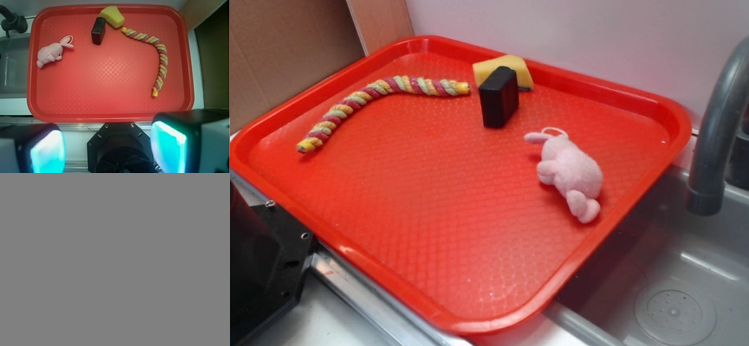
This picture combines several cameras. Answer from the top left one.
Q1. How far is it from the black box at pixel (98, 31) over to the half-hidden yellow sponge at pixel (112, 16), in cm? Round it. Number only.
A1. 6

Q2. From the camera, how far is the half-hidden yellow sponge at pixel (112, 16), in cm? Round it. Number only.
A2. 28

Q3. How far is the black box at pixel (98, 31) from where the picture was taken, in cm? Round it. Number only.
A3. 26

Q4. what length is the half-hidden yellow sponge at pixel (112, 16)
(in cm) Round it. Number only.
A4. 6

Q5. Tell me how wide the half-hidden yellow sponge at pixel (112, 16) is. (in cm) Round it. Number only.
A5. 4

